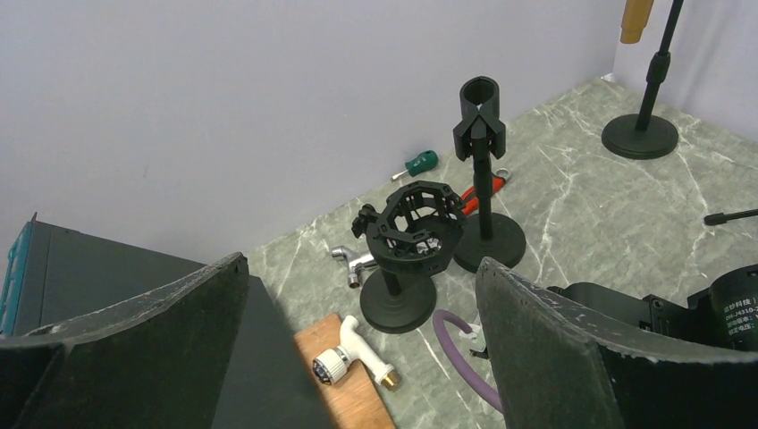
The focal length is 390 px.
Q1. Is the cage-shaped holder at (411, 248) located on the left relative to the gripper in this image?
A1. Nope.

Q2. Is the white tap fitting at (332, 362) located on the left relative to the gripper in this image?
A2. Yep.

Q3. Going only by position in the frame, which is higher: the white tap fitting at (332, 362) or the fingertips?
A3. The fingertips.

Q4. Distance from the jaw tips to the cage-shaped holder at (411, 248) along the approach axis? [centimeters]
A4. 12.5 cm.

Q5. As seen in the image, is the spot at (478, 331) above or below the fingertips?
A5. Below.

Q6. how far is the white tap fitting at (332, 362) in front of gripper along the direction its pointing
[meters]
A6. 0.075 m.

